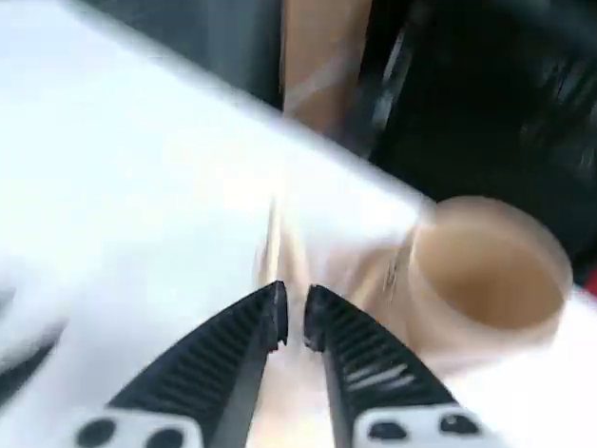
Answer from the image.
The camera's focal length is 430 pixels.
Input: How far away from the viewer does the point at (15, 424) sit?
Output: 11.4 inches.
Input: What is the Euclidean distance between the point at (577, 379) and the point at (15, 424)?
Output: 17.1 inches.
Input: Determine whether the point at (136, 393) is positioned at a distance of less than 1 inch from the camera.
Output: No.
